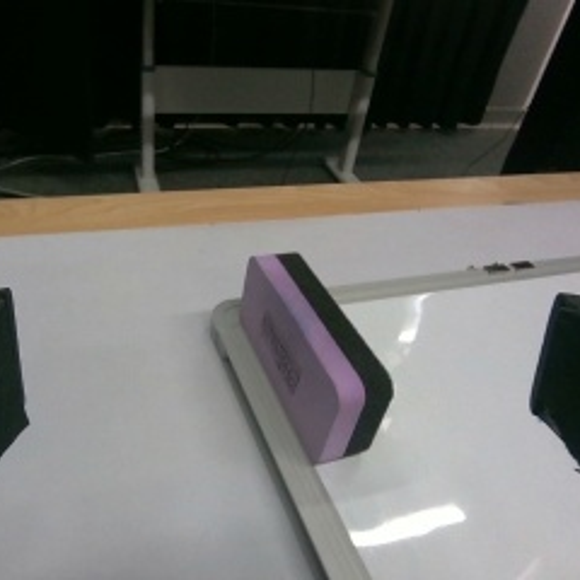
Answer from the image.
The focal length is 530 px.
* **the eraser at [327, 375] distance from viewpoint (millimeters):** 220
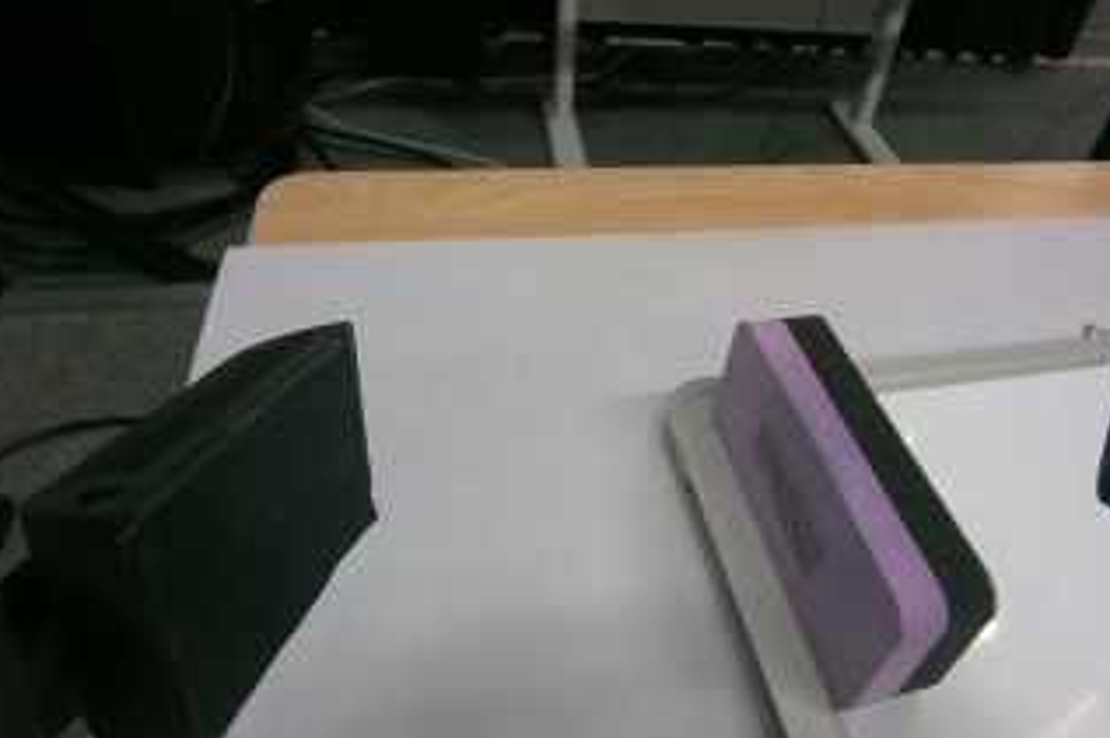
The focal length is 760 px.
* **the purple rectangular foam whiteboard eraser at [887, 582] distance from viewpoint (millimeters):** 174
